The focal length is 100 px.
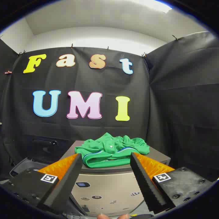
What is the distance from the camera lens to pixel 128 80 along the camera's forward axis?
3.771 ft

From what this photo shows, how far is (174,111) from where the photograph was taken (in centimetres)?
81.4

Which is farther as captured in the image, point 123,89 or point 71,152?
point 123,89

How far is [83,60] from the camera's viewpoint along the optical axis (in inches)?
41.28

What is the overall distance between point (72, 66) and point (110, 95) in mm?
593

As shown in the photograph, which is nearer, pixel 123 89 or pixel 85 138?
pixel 85 138

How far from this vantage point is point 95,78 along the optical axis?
3.480ft

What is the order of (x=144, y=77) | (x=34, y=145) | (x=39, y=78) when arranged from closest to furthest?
(x=34, y=145) → (x=39, y=78) → (x=144, y=77)

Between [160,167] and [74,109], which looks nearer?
[160,167]

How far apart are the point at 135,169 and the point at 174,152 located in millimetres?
941

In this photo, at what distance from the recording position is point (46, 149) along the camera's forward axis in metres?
0.490

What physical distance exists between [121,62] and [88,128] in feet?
3.350

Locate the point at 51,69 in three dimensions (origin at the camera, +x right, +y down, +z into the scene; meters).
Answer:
(-0.669, -0.549, 0.931)

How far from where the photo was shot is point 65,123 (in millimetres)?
916

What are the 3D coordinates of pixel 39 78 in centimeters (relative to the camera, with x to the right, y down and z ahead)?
(-78.8, -41.5, 88.0)

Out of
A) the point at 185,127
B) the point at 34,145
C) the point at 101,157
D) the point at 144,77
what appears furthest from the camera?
the point at 144,77

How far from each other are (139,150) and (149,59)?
4.323 feet

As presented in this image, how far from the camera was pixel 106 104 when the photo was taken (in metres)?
1.057

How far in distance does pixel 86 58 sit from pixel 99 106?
0.712 meters

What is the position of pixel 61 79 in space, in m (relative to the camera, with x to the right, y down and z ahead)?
(-0.515, -0.380, 0.955)

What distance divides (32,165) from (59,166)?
2.270ft

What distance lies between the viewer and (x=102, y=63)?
3.625 feet

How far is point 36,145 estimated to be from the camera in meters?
0.482
